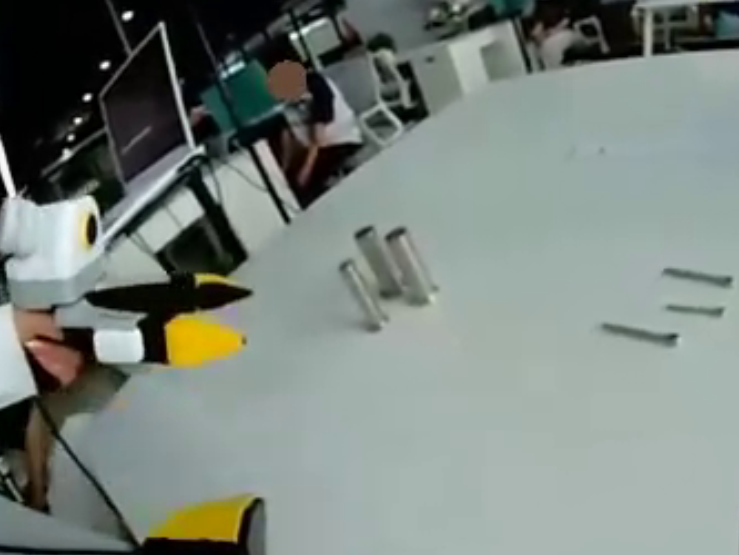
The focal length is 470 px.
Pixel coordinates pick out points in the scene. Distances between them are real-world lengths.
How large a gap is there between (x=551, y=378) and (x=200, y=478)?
0.274 m

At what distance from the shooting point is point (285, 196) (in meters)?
2.291

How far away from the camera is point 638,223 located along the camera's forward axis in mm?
345

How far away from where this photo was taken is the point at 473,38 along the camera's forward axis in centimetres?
332.9

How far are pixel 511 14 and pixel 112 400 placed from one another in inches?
160.01

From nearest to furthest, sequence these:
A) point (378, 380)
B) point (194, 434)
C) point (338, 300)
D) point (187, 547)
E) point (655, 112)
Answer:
point (187, 547), point (378, 380), point (194, 434), point (338, 300), point (655, 112)

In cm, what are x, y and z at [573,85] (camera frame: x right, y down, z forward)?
(38.5, -38.9, 81.8)

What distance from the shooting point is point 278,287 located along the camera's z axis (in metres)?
0.565

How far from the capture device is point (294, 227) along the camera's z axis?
0.743m

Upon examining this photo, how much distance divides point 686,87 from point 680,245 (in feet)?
1.576

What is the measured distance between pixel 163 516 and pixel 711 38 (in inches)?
200.83

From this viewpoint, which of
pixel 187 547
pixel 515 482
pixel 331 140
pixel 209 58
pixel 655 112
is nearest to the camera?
pixel 187 547

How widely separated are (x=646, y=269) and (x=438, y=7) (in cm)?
547.7

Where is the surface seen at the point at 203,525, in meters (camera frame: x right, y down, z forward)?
(-0.057, 0.075, 0.128)

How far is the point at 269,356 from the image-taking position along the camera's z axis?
0.437 m

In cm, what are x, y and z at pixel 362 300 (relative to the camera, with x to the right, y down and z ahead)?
(-0.6, 1.9, 39.0)

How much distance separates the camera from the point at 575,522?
7.02 inches

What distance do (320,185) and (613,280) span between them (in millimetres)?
2286

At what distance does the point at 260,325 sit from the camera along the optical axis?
1.650ft

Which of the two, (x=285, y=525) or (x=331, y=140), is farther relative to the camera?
(x=331, y=140)

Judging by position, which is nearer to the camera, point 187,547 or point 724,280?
point 187,547

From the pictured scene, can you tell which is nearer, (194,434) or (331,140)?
(194,434)

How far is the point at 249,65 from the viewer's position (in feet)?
5.957
